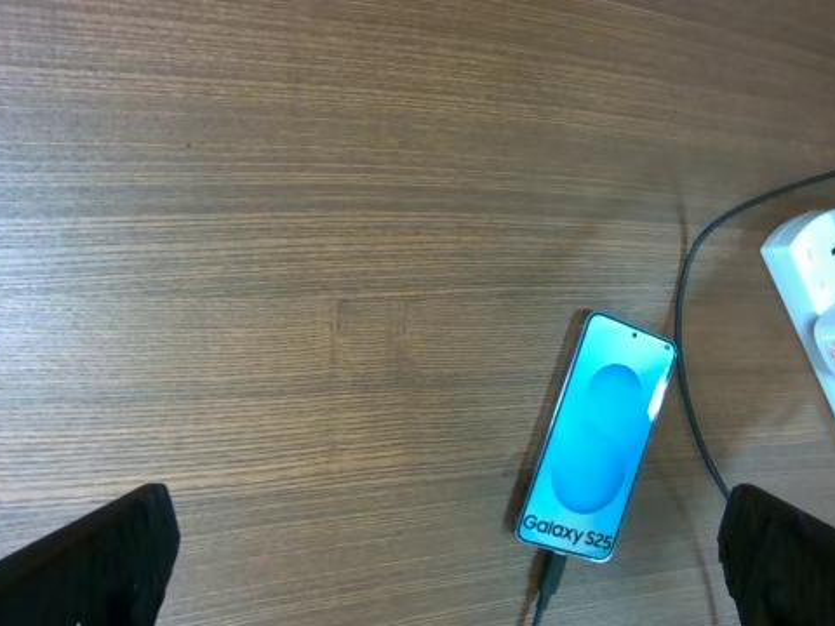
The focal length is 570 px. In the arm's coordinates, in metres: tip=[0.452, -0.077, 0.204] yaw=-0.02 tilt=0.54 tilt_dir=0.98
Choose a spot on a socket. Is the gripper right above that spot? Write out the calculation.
Socket: at (811, 253)
Going straight down, the gripper lands at: (327, 371)
Error right in the picture ~ 0.314 m
Error up in the picture ~ 0.076 m
Picture right, in the arm's axes = (cos(yaw), sin(yaw)) = (cos(-0.02), sin(-0.02)) = (1.000, -0.020)
Picture up, in the arm's axes = (-sin(yaw), cos(yaw)) = (0.020, 1.000)
Move = error right * picture right + error up * picture up = 0.314 * (1.000, -0.020) + 0.076 * (0.020, 1.000) = (0.316, 0.070) m
Goal = tip + move = (0.452, -0.077) + (0.316, 0.070) = (0.768, -0.007) m
Distance to move = sqrt(0.316**2 + 0.070**2) = 0.324 m
Lined up (within 0.02 m)? 0.324 >= 0.02, so no
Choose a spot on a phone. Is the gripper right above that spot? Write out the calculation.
Phone: at (618, 376)
Going straight down, the gripper lands at: (327, 371)
Error right in the picture ~ 0.176 m
Error up in the picture ~ -0.005 m
Picture right, in the arm's axes = (cos(yaw), sin(yaw)) = (cos(-0.02), sin(-0.02)) = (1.000, -0.020)
Picture up, in the arm's axes = (-sin(yaw), cos(yaw)) = (0.020, 1.000)
Move = error right * picture right + error up * picture up = 0.176 * (1.000, -0.020) + (-0.005) * (0.020, 1.000) = (0.176, -0.009) m
Goal = tip + move = (0.452, -0.077) + (0.176, -0.009) = (0.628, -0.086) m
Distance to move = sqrt(0.176**2 + (-0.009)**2) = 0.176 m
Lined up (within 0.02 m)? 0.176 >= 0.02, so no
